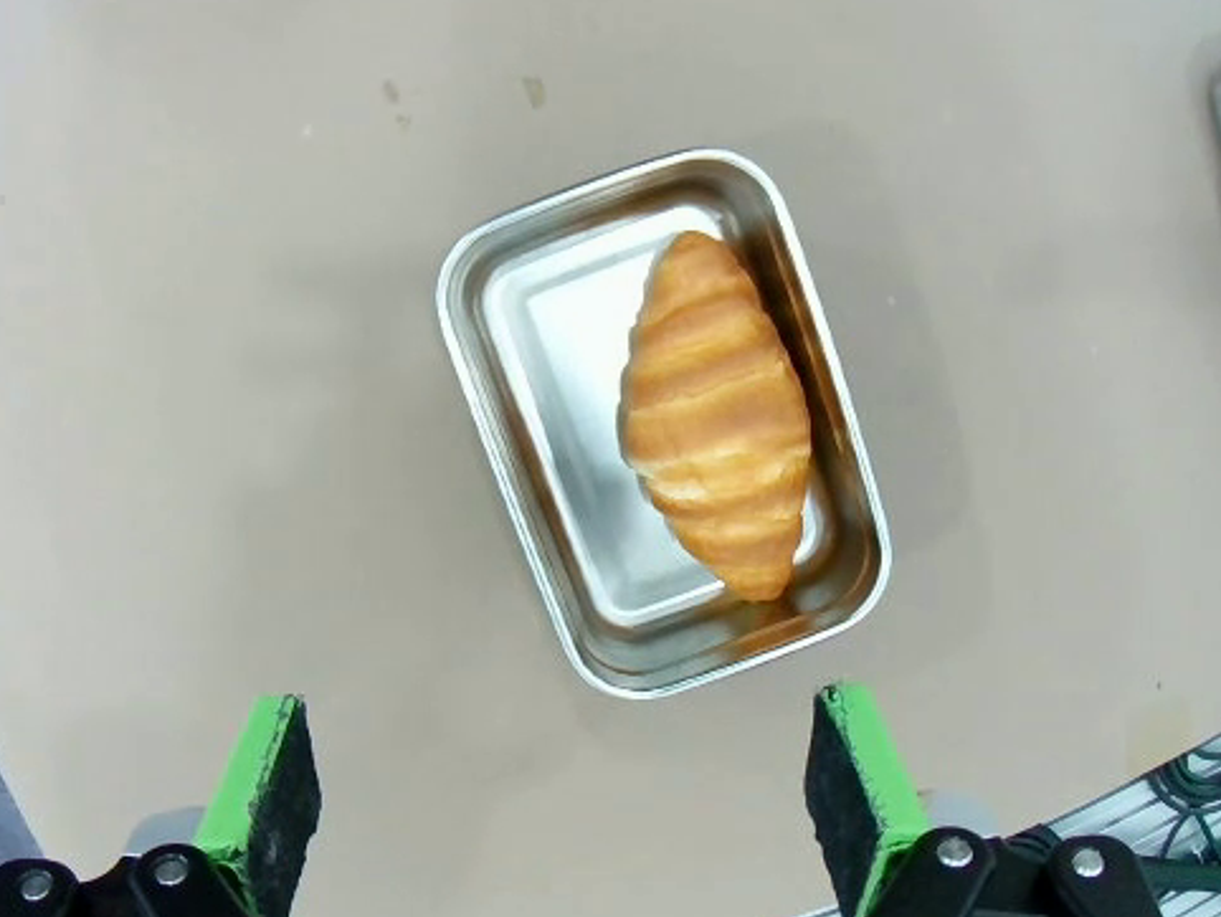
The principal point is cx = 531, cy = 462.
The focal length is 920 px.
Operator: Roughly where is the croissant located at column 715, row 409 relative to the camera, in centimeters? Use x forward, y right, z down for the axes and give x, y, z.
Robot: (32.8, 6.7, -1.9)
